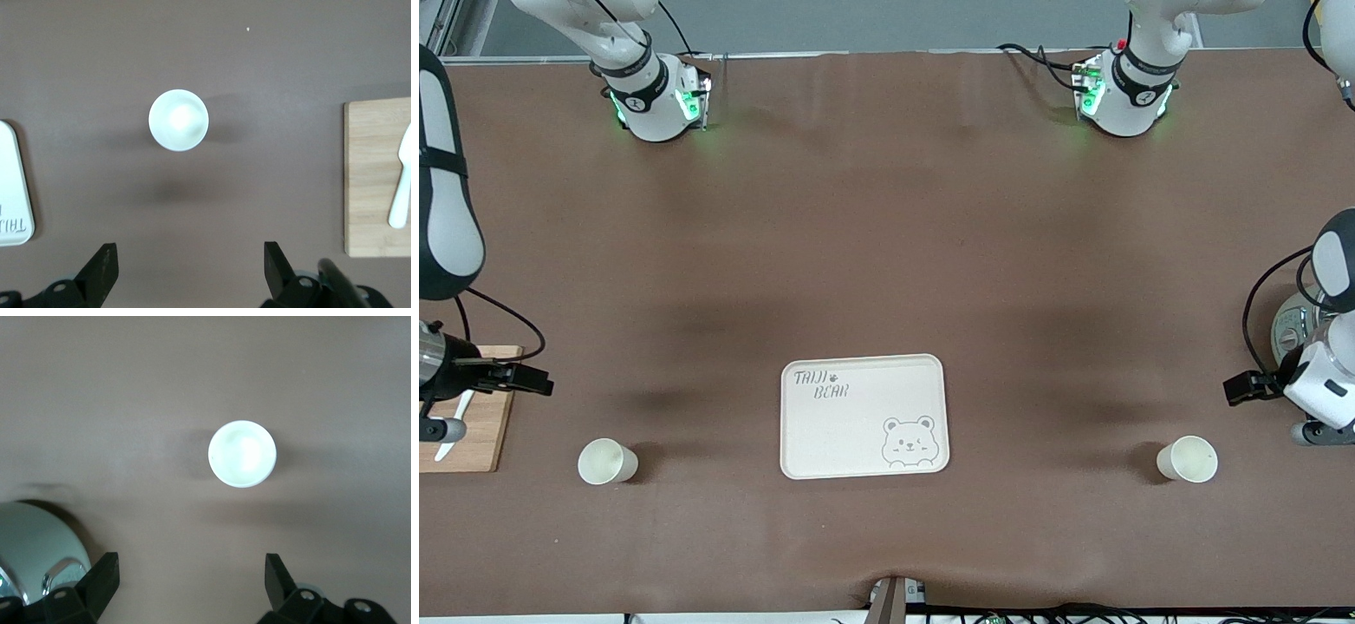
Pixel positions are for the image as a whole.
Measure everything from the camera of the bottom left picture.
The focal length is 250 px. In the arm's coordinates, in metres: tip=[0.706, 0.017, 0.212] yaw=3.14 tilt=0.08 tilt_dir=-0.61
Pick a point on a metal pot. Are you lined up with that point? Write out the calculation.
Metal pot: pixel (33, 553)
Going straight down, the gripper lands at: (211, 507)
Gap right in the image ≈ -0.210 m
Gap up in the image ≈ -0.037 m
Image right, in the arm's axes = (cos(yaw), sin(yaw)) = (cos(3.14), sin(3.14)) = (-1.000, 0.002)
Image up, in the arm's axes = (-sin(yaw), cos(yaw)) = (-0.002, -1.000)
Move = gap right * image right + gap up * image up = -0.210 * (-1.000, 0.002) + (-0.037) * (-0.002, -1.000) = (0.210, 0.037) m
Goal = tip + move = (0.706, 0.017) + (0.210, 0.037) = (0.916, 0.054) m
Distance to move = sqrt(0.210^2 + 0.037^2) = 0.213 m
Lined up (within 0.02 m)? 0.213 >= 0.02, so no
